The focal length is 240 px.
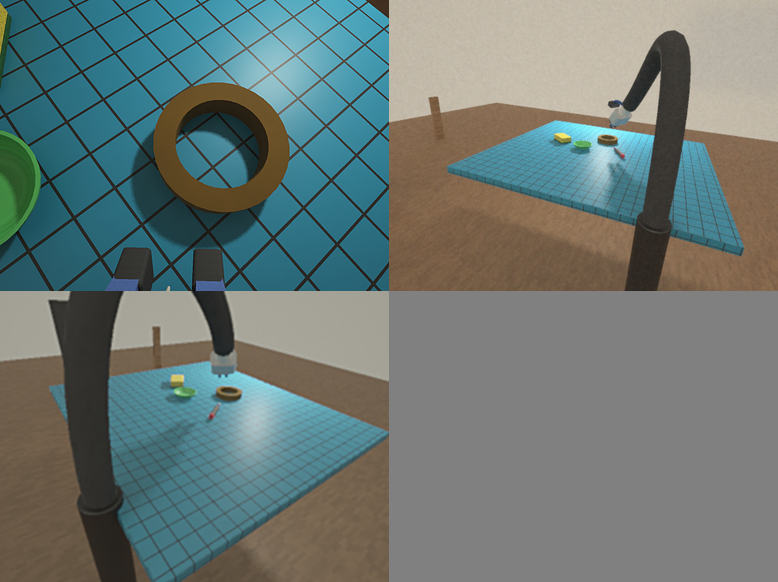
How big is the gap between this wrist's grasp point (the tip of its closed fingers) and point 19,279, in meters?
0.16

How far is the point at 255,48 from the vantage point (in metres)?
0.26

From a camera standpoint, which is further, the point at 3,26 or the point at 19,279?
the point at 3,26

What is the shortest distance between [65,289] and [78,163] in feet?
0.31

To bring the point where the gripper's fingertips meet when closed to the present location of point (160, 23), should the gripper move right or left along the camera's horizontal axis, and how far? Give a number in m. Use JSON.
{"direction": "left", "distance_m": 0.029}

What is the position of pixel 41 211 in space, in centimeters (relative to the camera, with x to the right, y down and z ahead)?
(-12.1, 5.2, 19.3)

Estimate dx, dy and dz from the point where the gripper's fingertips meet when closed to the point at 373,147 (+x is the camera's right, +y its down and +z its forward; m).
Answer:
(0.178, -0.041, 0.144)

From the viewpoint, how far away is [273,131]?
0.20 m

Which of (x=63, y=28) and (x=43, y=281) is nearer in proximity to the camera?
(x=43, y=281)

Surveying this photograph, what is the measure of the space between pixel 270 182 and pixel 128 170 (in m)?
0.12

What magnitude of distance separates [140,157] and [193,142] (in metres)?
0.05

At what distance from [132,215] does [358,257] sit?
187 mm

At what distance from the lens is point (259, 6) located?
281 mm

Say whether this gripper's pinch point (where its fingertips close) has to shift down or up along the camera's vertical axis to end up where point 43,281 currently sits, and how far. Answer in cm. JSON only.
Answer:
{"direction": "down", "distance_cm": 5.6}

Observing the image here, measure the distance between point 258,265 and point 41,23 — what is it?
307mm

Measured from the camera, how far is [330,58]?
0.26 m

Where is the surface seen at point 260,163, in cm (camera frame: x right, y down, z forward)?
(5.7, 1.6, 21.0)

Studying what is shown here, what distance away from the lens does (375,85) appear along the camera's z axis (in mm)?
256

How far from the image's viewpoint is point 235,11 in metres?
0.28

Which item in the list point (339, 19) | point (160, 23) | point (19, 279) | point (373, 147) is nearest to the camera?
point (19, 279)

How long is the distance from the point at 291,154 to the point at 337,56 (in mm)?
131

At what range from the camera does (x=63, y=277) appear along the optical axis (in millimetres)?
179

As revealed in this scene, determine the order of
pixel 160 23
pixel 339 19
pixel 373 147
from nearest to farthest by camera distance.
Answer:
pixel 373 147 < pixel 160 23 < pixel 339 19

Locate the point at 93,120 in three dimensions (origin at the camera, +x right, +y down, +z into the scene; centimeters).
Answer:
(-9.1, -2.3, 22.1)

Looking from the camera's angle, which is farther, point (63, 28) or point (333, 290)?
point (63, 28)

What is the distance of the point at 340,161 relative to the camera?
225mm

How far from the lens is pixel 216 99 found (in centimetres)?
20.9
